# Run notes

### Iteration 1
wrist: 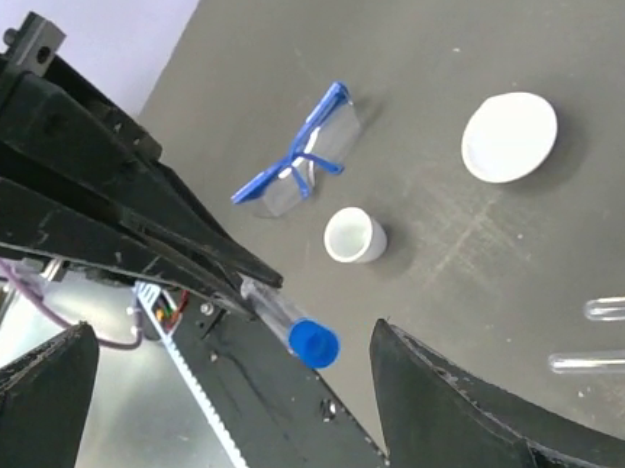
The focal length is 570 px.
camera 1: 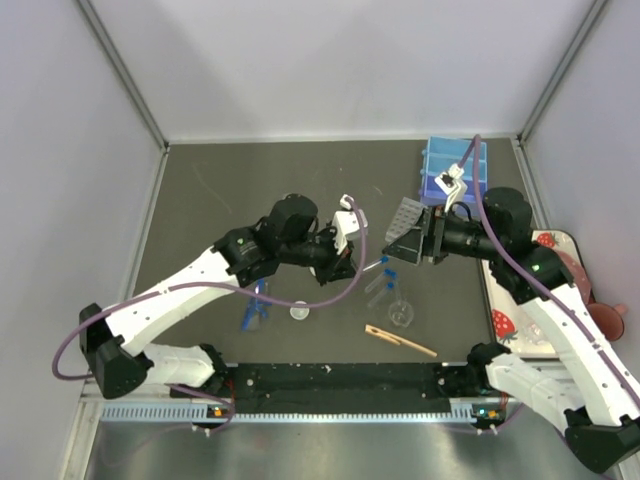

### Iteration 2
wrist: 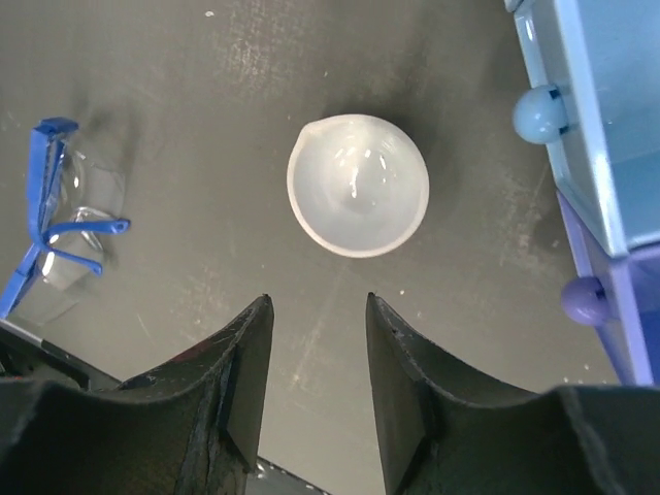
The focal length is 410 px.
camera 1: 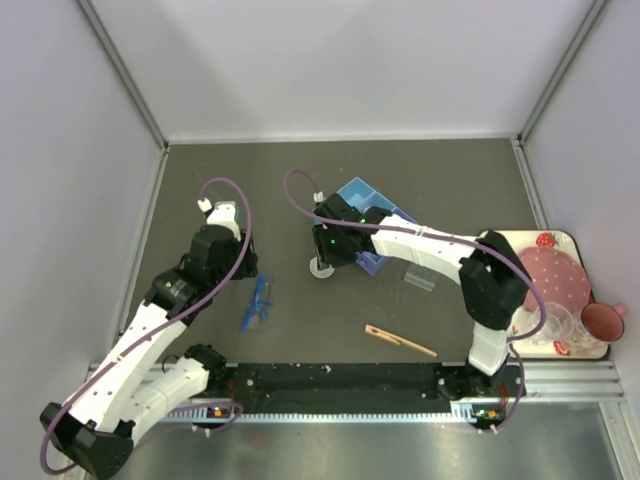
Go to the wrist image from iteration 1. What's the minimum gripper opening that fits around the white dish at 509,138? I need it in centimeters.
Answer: 6.4
